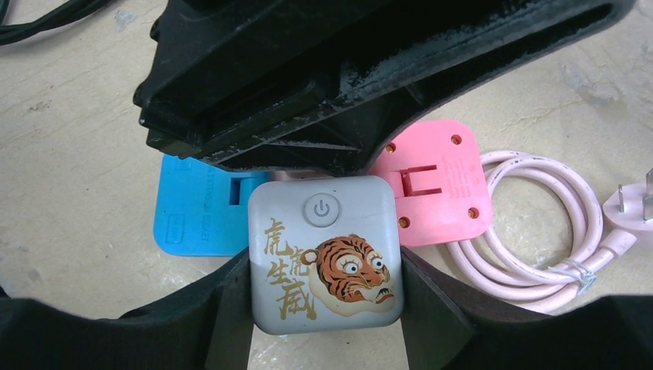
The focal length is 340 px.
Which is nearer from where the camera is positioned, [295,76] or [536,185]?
[295,76]

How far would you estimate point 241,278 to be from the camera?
0.107 meters

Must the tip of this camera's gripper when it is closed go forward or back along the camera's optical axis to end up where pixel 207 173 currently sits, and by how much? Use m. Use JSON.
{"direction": "forward", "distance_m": 0.021}

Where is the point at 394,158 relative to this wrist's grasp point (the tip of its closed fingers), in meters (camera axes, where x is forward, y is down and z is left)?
(0.025, -0.042, -0.034)

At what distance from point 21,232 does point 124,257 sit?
0.072 m

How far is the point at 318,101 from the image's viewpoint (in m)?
0.068

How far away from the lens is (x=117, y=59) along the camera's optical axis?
0.781 feet

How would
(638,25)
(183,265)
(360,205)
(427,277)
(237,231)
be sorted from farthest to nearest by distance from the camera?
(638,25), (183,265), (237,231), (360,205), (427,277)

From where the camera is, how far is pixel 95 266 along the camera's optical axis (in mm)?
208

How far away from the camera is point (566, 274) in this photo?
0.654 feet

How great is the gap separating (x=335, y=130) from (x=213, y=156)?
39mm

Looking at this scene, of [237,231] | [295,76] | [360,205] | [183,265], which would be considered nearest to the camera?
[295,76]

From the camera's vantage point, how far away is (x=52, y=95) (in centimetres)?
23.3

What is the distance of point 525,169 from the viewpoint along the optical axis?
8.52 inches

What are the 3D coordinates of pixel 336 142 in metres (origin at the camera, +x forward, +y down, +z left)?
(0.113, -0.016, -0.001)

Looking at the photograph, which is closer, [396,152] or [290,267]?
[290,267]

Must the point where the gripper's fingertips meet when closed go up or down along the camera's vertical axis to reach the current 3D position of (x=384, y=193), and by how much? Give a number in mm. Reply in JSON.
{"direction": "up", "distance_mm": 25}

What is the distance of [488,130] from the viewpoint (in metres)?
0.224

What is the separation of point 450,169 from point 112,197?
8.27 inches

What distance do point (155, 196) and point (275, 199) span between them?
0.134 m

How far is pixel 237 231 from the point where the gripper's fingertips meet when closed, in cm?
4.7

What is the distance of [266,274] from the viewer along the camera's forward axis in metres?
0.117

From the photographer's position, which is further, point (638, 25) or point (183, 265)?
point (638, 25)

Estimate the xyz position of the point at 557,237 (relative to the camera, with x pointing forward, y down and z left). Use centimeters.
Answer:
(20.9, 3.0, -14.2)

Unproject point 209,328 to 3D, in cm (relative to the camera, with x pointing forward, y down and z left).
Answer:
(7.8, 3.3, 2.9)

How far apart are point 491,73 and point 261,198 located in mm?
86

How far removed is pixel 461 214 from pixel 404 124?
0.093 metres
